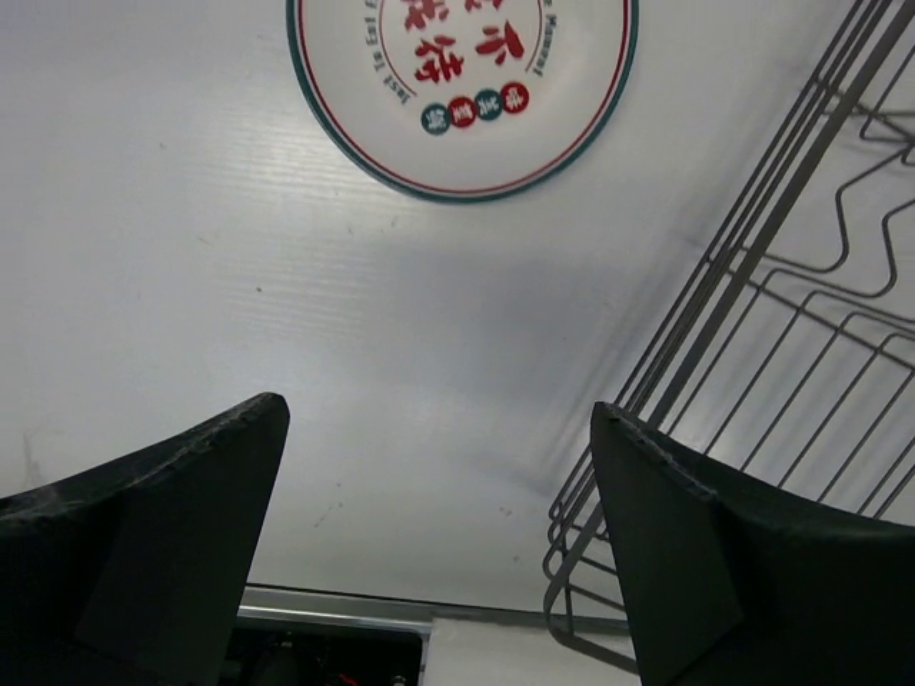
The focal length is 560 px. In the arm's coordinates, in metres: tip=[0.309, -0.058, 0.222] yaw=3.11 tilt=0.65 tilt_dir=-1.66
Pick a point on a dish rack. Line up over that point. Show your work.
Dish rack: at (777, 368)
Where the gripper would land: (434, 297)
Gap right in the picture ~ 0.226 m
Gap up in the picture ~ -0.046 m
Picture right, in the arm's axes = (cos(yaw), sin(yaw)) = (cos(3.11), sin(3.11)) = (-1.000, 0.032)
Picture up, in the arm's axes = (-sin(yaw), cos(yaw)) = (-0.032, -1.000)
Move = gap right * picture right + gap up * picture up = 0.226 * (-1.000, 0.032) + (-0.046) * (-0.032, -1.000) = (-0.225, 0.053) m
Target = tip + move = (0.309, -0.058) + (-0.225, 0.053) = (0.084, -0.005) m
Distance to move = sqrt((-0.225)**2 + 0.053**2) = 0.231 m
Lined up to begin with (within 0.02 m)? 0.231 >= 0.02, so no
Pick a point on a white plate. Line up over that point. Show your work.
White plate: at (462, 100)
Where the gripper would land: (434, 297)
Gap right in the picture ~ 0.015 m
Gap up in the picture ~ 0.112 m
Picture right, in the arm's axes = (cos(yaw), sin(yaw)) = (cos(3.11), sin(3.11)) = (-1.000, 0.032)
Picture up, in the arm's axes = (-sin(yaw), cos(yaw)) = (-0.032, -1.000)
Move = gap right * picture right + gap up * picture up = 0.015 * (-1.000, 0.032) + 0.112 * (-0.032, -1.000) = (-0.019, -0.112) m
Target = tip + move = (0.309, -0.058) + (-0.019, -0.112) = (0.290, -0.170) m
Distance to move = sqrt((-0.019)**2 + (-0.112)**2) = 0.114 m
Lined up to begin with (within 0.02 m)? 0.114 >= 0.02, so no
